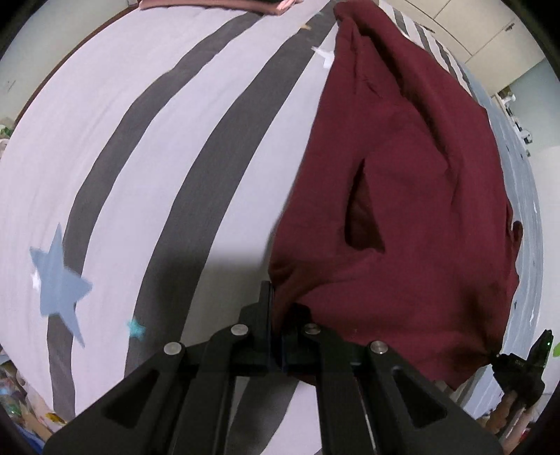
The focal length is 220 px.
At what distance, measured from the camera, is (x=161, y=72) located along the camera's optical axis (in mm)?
134

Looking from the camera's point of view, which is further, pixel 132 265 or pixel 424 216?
pixel 424 216

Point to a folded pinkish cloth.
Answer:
[209,1]

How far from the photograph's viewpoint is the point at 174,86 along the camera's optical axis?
0.439 ft

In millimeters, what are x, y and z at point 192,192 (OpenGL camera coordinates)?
(-50, 23, -124)

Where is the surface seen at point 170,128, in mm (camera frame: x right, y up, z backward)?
(-74, 72, -128)

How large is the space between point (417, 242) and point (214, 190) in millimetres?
149

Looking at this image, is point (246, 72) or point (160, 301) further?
point (246, 72)

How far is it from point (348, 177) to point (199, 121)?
11.0 centimetres

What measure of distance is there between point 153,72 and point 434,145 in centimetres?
27.6

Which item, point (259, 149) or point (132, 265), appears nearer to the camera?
point (132, 265)

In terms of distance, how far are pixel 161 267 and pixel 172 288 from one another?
14 mm

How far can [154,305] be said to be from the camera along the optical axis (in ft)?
0.357

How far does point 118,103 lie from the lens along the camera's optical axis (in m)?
0.123

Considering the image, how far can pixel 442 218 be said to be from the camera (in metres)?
0.148

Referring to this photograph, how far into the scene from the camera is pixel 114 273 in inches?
4.14

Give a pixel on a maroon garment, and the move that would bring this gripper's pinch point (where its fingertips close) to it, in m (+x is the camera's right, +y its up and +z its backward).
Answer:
(402, 195), offset (0.096, 0.061, -0.010)

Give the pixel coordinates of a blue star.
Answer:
(58,284)

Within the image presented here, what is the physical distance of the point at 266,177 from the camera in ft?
0.444

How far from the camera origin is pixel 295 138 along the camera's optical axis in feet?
0.475
